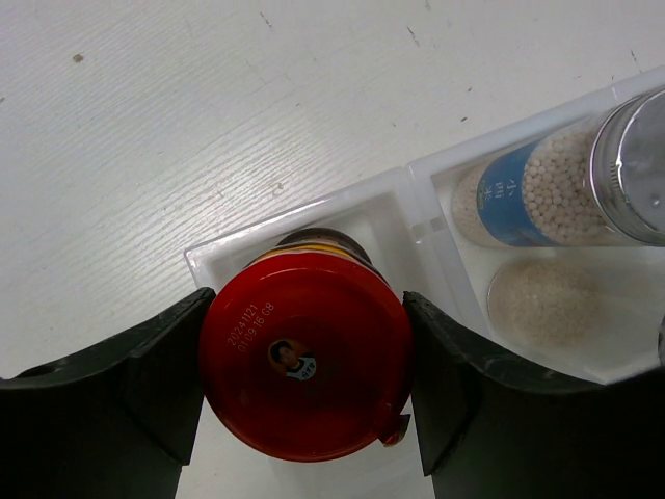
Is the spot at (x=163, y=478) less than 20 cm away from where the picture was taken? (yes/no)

yes

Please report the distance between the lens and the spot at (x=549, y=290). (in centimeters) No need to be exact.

It's roughly 27 cm from the lens.

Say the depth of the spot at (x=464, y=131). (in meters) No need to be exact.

Roughly 0.29 m from the viewpoint.

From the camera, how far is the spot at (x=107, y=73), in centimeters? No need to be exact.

27 cm.

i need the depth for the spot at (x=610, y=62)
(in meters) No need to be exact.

0.30 m from the camera.

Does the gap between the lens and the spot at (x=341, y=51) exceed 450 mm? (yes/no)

no

